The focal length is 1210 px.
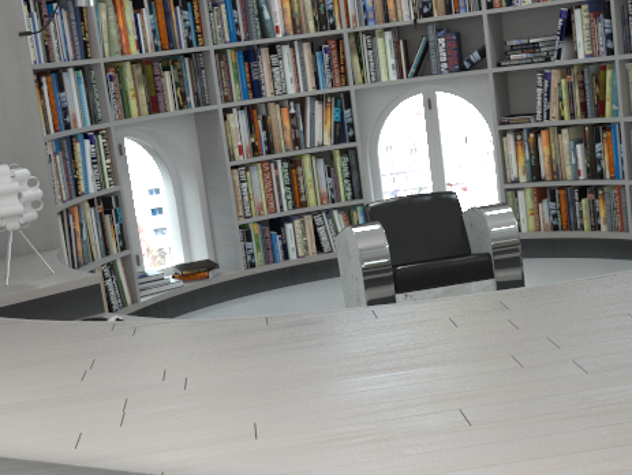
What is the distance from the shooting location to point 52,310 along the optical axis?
524cm

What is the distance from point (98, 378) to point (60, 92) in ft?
12.1

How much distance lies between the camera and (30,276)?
18.3 feet

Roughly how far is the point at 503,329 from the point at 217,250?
4965 mm

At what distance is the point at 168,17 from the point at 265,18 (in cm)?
69

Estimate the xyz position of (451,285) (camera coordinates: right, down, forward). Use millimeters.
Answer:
(673, 242, 6017)

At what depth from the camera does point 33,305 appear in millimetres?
5188

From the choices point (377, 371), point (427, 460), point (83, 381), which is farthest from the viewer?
point (83, 381)

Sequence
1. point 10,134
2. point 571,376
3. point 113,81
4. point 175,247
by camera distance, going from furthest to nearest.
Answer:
point 175,247 > point 113,81 > point 10,134 > point 571,376

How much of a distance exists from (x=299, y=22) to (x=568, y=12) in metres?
1.75

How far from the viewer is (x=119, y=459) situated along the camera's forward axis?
2730mm

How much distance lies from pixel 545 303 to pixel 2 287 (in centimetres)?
267

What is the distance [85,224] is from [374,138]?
2.53 meters

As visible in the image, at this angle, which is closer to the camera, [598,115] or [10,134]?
[10,134]

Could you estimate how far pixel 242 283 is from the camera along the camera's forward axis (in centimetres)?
806

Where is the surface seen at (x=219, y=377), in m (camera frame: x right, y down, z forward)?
(-0.27, 0.39, 3.34)

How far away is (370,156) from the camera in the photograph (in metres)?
8.74

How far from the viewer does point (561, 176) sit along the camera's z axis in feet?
26.0

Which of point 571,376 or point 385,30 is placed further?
point 385,30

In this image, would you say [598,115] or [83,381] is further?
[598,115]

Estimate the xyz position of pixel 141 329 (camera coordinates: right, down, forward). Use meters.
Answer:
(-0.59, 0.31, 4.09)

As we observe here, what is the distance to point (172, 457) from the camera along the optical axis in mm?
2691

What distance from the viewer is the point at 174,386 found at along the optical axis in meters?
3.30
